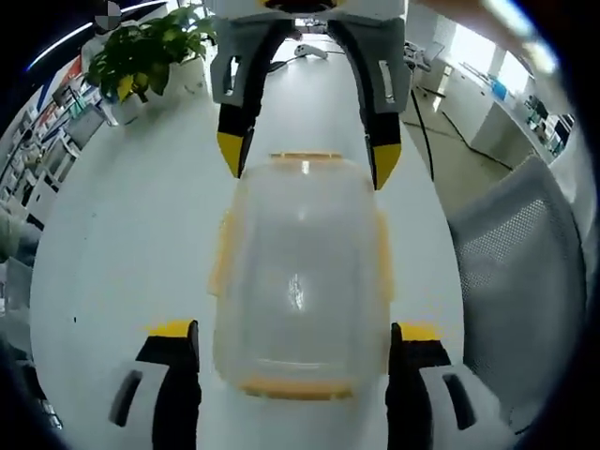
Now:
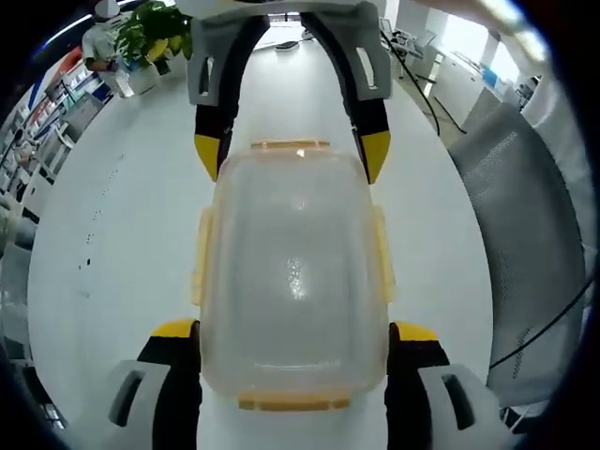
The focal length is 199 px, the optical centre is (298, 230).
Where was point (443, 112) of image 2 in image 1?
[451, 127]
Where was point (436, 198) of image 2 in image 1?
[409, 303]
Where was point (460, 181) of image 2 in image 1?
[453, 265]
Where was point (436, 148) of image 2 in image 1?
[429, 217]
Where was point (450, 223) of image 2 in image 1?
hidden
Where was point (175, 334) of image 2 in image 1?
on the gripper
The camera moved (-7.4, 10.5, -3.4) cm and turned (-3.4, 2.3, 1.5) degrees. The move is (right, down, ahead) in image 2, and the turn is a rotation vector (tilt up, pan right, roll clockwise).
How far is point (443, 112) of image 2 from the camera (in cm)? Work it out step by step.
Same point in image 1: (451, 127)
Lens distortion: too large to triangulate
Estimated depth ≈ 170.7 cm
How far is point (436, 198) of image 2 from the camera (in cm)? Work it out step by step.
Same point in image 1: (409, 303)
Lens distortion: too large to triangulate
Estimated depth ≈ 21.4 cm
